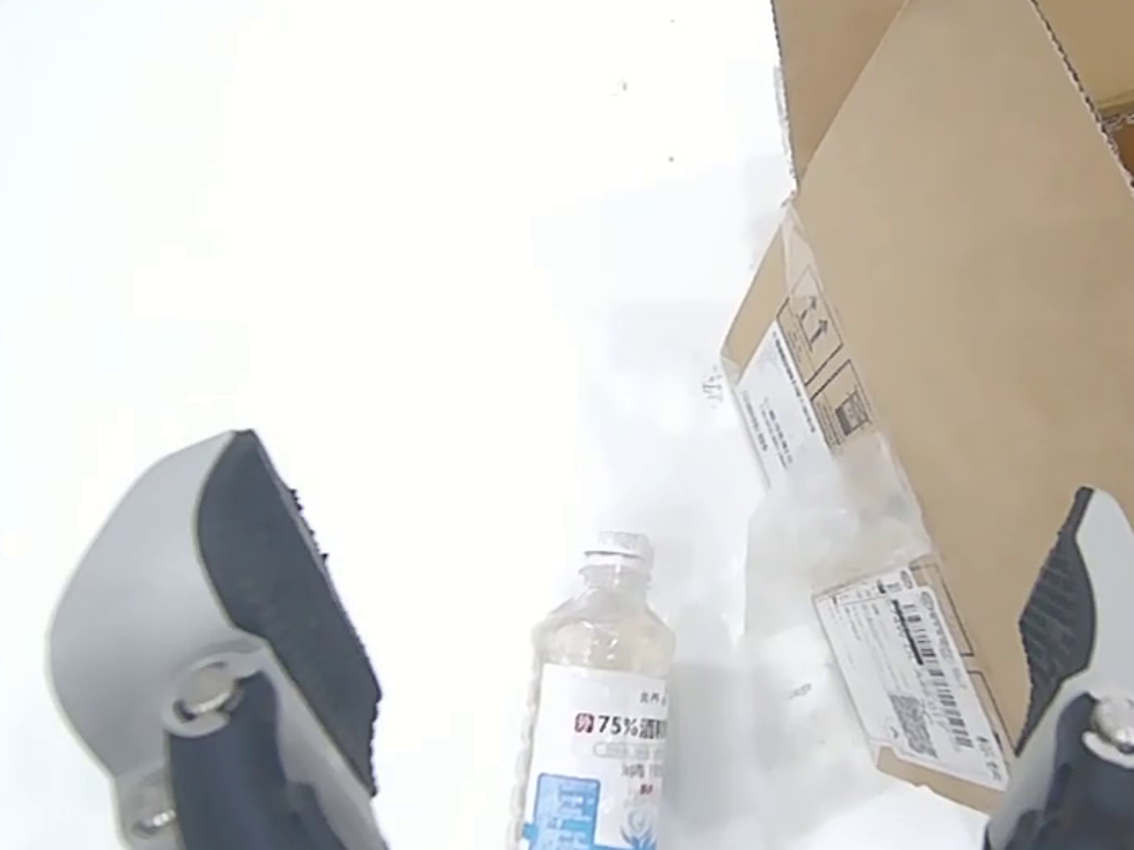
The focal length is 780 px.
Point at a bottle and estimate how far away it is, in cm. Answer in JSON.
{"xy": [582, 849], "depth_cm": 30.5}
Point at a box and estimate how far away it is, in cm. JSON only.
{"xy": [1126, 214], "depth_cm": 15.7}
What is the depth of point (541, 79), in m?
0.458
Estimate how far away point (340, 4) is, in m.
0.451
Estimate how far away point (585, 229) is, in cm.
43.9
